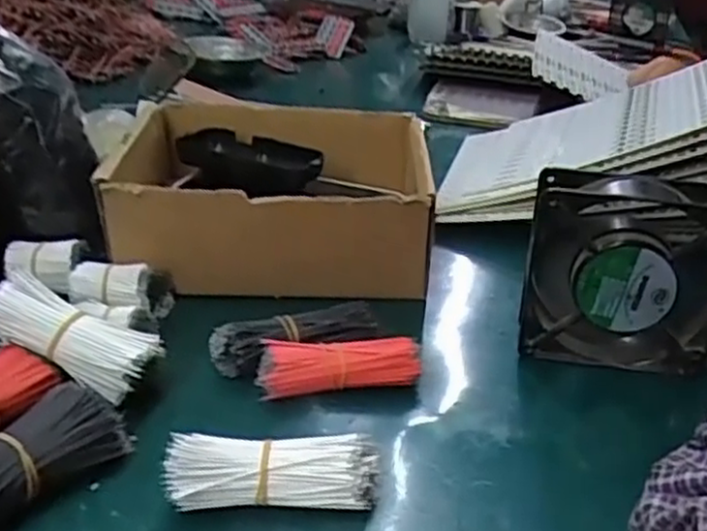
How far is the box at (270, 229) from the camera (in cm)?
56.9
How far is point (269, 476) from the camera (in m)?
0.341
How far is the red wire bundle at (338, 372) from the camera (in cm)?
43.6
